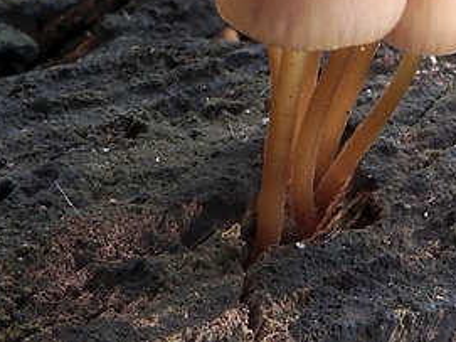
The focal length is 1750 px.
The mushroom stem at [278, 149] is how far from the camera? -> 17.0 cm
